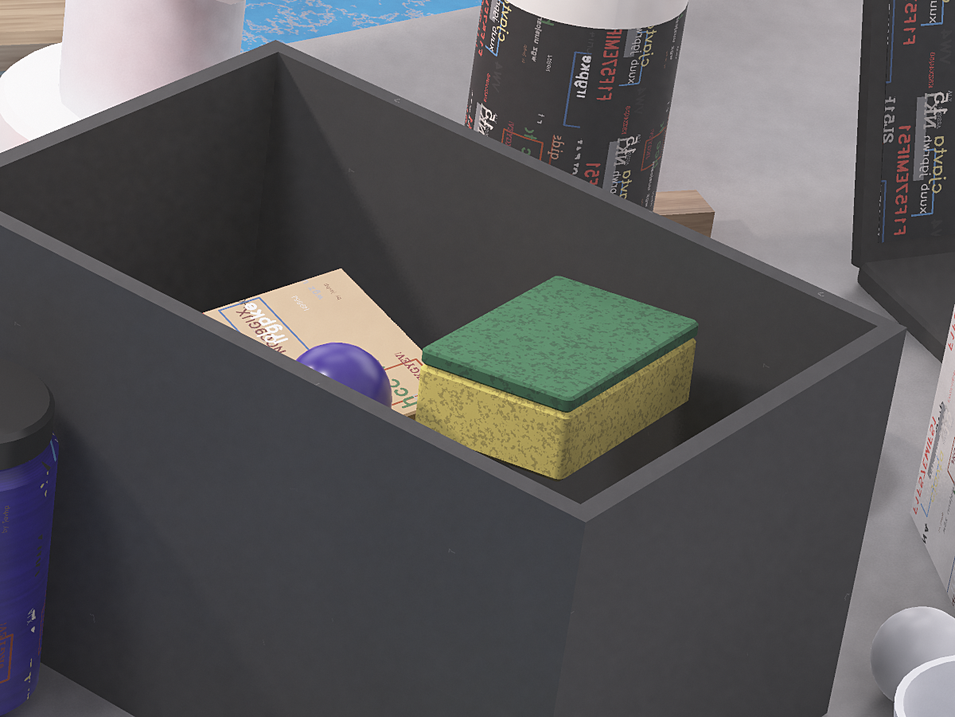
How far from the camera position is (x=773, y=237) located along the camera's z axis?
1.847 metres

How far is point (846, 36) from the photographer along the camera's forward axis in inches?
81.13

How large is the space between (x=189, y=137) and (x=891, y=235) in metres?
0.417

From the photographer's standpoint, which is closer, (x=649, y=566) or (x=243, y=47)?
(x=649, y=566)

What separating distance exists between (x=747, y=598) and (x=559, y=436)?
0.308ft

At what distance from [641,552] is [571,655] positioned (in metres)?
0.043

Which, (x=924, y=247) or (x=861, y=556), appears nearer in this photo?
(x=861, y=556)

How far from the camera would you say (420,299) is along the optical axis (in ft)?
5.091

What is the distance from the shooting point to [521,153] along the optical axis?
1.504 metres

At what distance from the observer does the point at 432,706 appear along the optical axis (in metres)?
1.345

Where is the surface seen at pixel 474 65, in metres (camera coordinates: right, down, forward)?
(-0.001, -0.127, 1.701)

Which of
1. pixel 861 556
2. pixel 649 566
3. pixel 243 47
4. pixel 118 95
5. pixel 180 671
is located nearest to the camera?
pixel 649 566

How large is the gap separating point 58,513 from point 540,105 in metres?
0.342

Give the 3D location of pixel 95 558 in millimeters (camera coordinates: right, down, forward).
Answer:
(-139, 73, 1427)

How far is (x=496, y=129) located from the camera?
1.688 m

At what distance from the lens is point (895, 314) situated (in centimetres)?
178.7

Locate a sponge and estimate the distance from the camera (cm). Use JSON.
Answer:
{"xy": [556, 376], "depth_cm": 138.4}

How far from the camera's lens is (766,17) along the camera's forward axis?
2.069m
